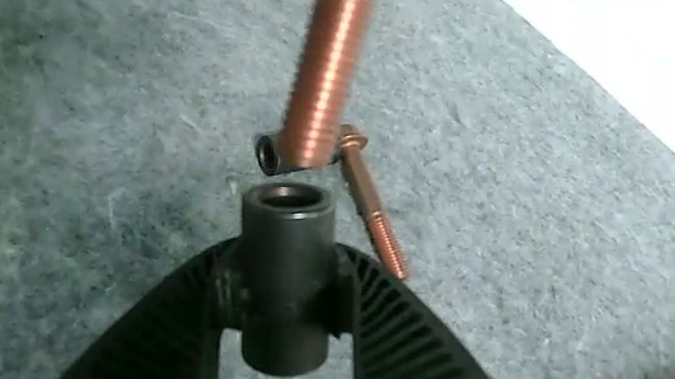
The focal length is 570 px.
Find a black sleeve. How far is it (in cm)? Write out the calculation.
Position in the image: (286, 286)
Opposite edges: (277, 182), (277, 375)
Size in the image = 375 - 182 = 193 px
Actual size ≈ 3.9 cm
Depth = focal length × actual size / size in the image = 570 × 3.9 / 193 = 11.5 cm
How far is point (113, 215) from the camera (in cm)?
20.2
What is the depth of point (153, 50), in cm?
25.9
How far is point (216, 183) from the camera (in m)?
0.230
